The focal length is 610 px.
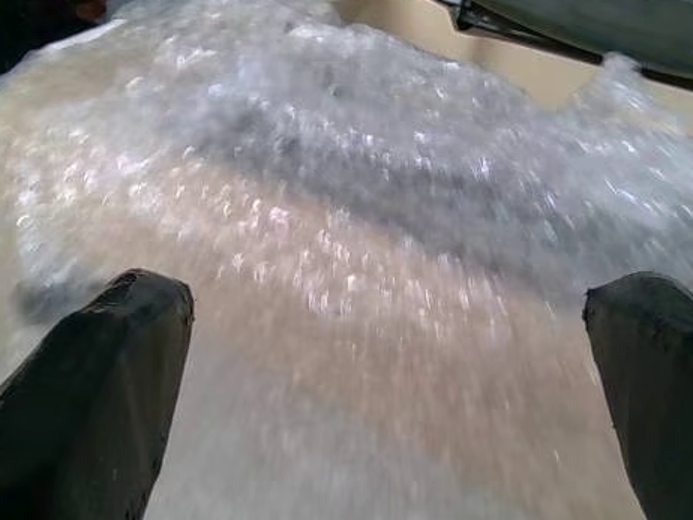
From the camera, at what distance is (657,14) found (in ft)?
1.499

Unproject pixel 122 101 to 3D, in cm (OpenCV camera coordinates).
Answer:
(-8.0, -5.7, 21.5)

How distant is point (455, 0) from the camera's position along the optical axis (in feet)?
1.656

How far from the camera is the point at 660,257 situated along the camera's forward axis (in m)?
0.135

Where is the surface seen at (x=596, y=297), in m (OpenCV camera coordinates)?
(0.041, 0.006, 0.100)

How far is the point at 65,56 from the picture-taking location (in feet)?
0.762

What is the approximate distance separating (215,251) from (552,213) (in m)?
0.106

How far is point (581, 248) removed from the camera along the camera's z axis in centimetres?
13.3

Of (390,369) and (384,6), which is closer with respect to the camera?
(390,369)

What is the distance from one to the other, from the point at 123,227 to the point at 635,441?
0.580ft

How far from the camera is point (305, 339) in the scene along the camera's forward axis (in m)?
0.184

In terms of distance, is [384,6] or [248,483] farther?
[384,6]

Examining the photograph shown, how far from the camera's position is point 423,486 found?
6.65 inches

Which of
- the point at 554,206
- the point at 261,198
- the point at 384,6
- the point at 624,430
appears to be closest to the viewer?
the point at 624,430

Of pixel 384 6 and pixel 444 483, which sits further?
pixel 384 6

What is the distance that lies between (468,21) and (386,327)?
40.3cm

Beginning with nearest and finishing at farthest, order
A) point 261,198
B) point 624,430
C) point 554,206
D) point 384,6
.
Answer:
1. point 624,430
2. point 554,206
3. point 261,198
4. point 384,6

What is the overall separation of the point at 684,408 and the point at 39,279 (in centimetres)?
22.2

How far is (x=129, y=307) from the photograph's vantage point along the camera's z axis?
82 millimetres

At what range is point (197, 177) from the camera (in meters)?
0.200

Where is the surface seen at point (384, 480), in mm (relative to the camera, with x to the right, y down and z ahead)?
(11, 63, 174)

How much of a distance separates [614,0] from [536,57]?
68 millimetres
